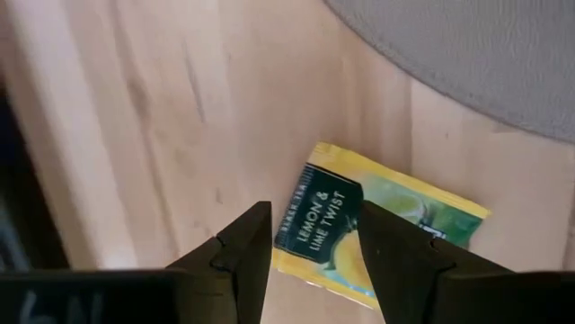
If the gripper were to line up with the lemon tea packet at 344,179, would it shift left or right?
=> Right, as far as I can tell.
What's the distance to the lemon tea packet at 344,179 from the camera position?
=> It's 12.1cm away.
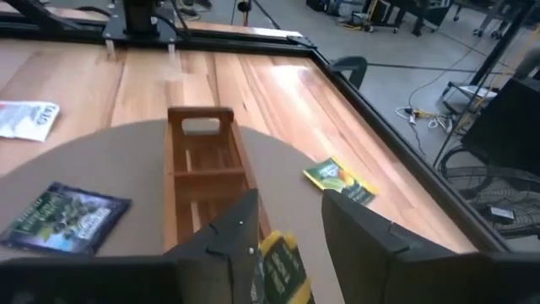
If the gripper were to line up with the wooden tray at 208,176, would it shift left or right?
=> Left, as far as I can tell.
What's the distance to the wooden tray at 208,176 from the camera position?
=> It's 24.8cm away.
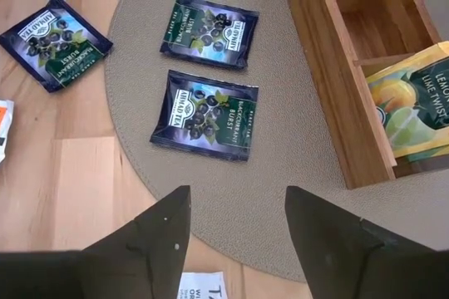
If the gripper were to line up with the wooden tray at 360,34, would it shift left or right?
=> Right, as far as I can tell.
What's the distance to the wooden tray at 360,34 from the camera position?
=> It's 24.5cm away.
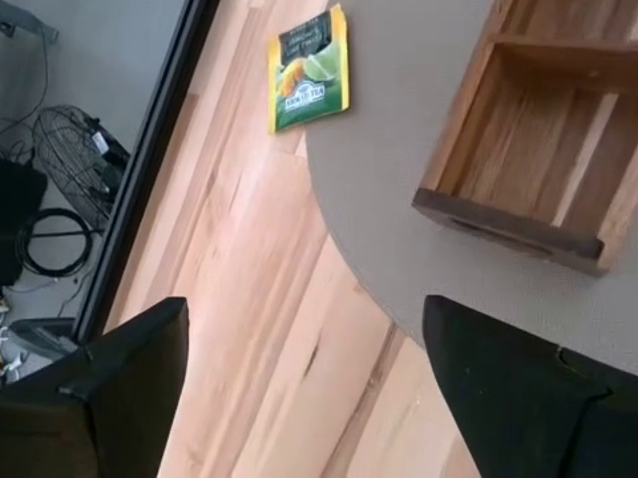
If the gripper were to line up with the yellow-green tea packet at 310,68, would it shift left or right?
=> Right, as far as I can tell.
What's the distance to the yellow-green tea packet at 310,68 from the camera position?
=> It's 29.4cm away.
